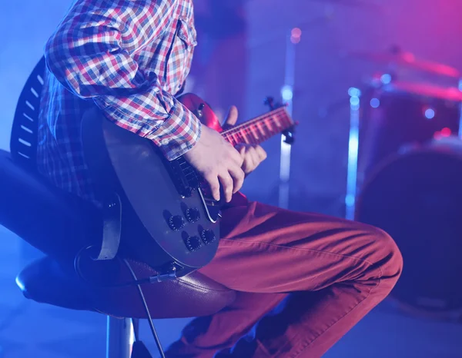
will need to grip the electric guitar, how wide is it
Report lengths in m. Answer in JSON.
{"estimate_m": 0.39}

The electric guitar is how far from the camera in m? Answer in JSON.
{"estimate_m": 1.50}

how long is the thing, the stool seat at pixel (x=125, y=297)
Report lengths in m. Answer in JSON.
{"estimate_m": 0.47}

